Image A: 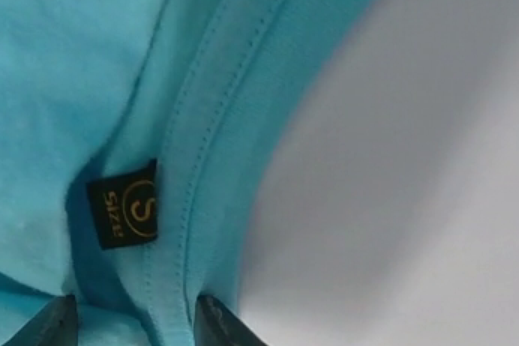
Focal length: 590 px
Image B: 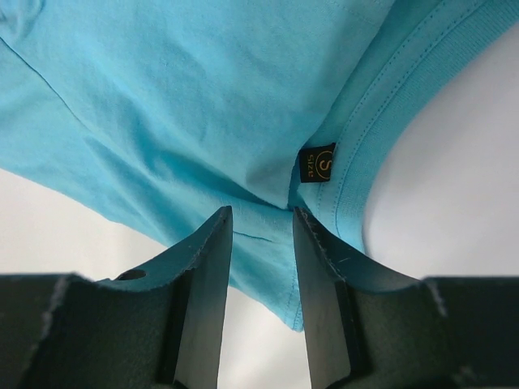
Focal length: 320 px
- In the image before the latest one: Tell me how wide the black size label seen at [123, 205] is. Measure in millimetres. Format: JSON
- {"result_mm": 15}
